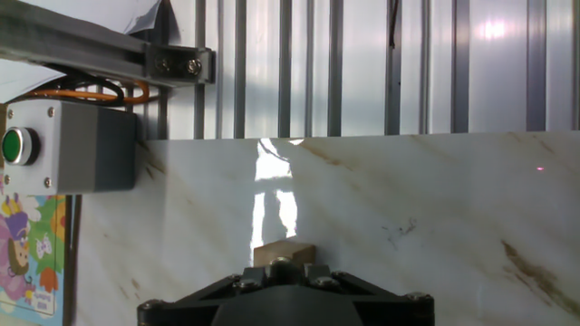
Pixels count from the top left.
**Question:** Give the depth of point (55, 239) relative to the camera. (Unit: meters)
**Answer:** 0.394 m

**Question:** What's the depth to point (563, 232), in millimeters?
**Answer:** 220 mm

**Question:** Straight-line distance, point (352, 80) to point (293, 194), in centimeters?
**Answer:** 9.0 cm

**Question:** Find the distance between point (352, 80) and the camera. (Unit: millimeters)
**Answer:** 278 mm

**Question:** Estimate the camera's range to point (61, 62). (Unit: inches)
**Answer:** 10.1 in

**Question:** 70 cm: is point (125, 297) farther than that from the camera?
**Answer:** Nope

